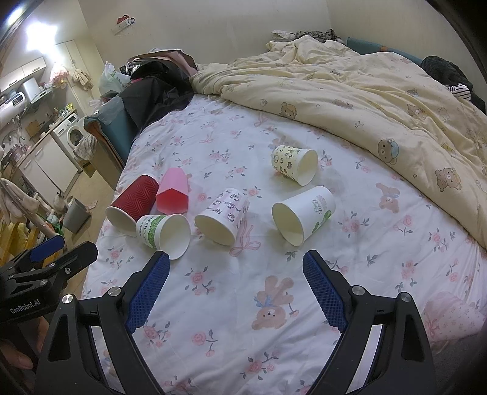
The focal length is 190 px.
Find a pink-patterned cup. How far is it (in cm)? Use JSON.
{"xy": [224, 216], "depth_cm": 26.0}
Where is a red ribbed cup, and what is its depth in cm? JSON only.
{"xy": [132, 204], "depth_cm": 31.9}
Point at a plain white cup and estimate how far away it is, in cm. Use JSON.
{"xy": [303, 214], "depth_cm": 22.7}
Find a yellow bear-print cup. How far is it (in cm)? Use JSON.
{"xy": [295, 164], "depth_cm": 30.4}
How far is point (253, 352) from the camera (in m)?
0.171
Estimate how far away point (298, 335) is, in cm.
17.5
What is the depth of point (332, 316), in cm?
6.9
